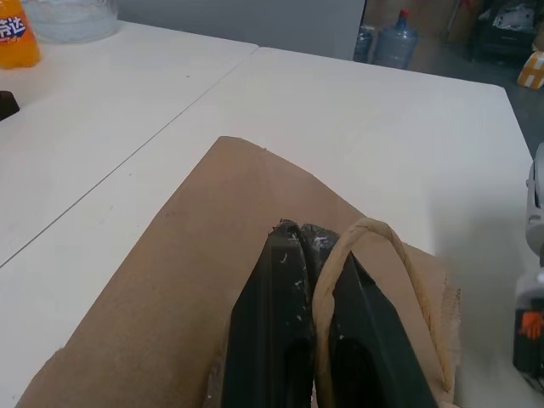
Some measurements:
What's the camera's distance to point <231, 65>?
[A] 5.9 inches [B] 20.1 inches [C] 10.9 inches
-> [B] 20.1 inches
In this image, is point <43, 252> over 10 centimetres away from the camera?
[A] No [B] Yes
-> [B] Yes
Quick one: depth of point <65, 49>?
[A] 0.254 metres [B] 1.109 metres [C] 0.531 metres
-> [C] 0.531 metres
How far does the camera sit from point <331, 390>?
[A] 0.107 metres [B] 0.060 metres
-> [B] 0.060 metres
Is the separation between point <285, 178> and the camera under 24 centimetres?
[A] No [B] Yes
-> [B] Yes
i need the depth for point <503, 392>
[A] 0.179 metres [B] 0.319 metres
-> [A] 0.179 metres
